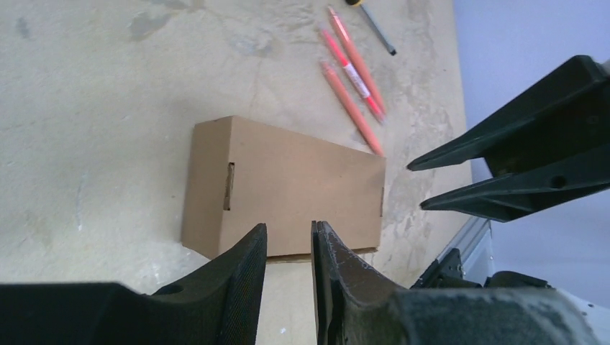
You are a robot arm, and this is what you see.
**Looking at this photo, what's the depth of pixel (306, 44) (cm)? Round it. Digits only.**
31

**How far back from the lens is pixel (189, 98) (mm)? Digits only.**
228

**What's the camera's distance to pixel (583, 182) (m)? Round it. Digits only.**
0.18

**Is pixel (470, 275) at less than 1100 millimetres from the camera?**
Yes

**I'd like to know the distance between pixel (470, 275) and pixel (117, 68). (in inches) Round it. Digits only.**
26

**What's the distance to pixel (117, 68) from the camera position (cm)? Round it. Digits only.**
20

